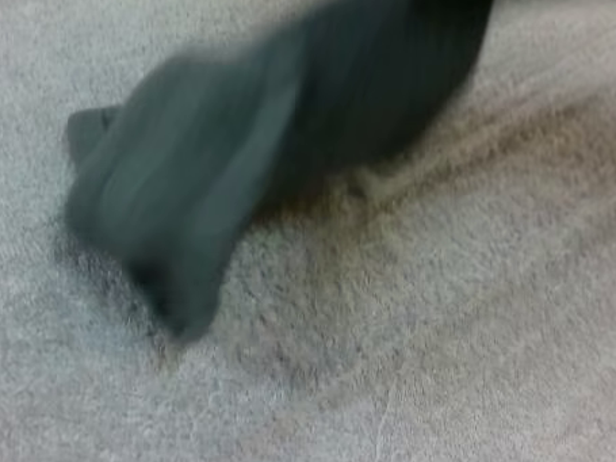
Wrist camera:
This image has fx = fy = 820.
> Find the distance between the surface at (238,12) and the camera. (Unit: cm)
34.8
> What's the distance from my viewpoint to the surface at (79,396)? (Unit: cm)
24.8
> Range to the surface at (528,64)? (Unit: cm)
38.2
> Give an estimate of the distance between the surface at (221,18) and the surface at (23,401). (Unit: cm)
17.7
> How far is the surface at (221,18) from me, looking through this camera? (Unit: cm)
34.4
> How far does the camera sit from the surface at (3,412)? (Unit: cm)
24.0
